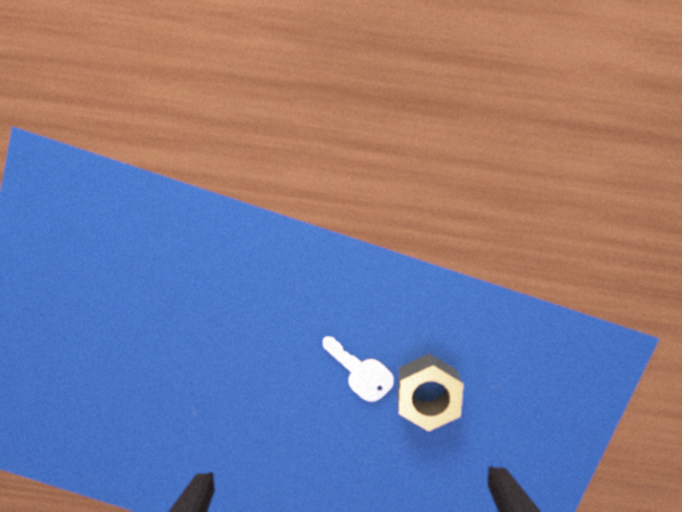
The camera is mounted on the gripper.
Checking: how far is the surface at <121, 247> from my camera right now in m?
It's 0.283 m away.
Checking: how far is the key at <362, 372> from my camera right now in m?
It's 0.289 m away.
Checking: how far is the nut at <436, 407> from my camera right now in m?
It's 0.285 m away.
Checking: how far is the surface at <628, 207> from my camera right now in m?
It's 0.266 m away.
Checking: how far is the surface at <224, 488> from my camera right now in m?
It's 0.311 m away.
Checking: how far is the surface at <409, 143> from my camera right now in m?
It's 0.265 m away.
Give me the depth of the surface at <103, 175>. (in m)
Approximately 0.276 m.
What depth does the camera see the surface at <272, 159> at in m?
It's 0.270 m away.
